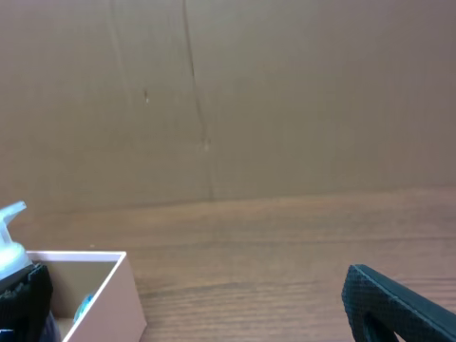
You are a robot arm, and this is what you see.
the box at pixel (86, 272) offset from the gripper tips along pointing direction	20.6 centimetres
sideways alignment to the box	left: 12.6 centimetres
